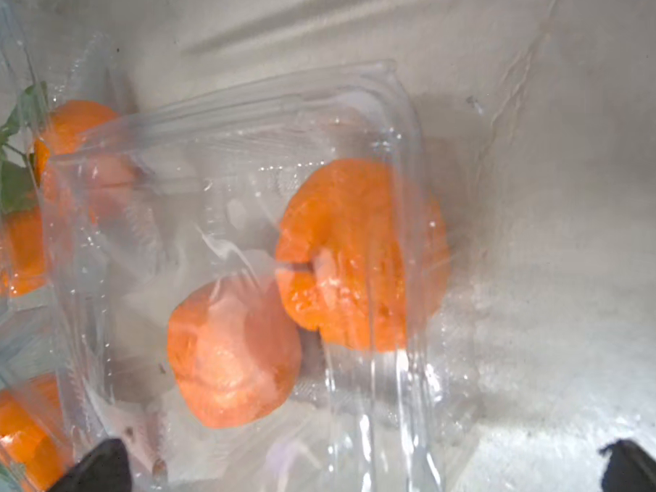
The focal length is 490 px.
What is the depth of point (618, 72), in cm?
13.5
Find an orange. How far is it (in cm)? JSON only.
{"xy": [340, 274], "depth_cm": 15.5}
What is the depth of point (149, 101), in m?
0.277
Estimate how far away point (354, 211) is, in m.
0.152
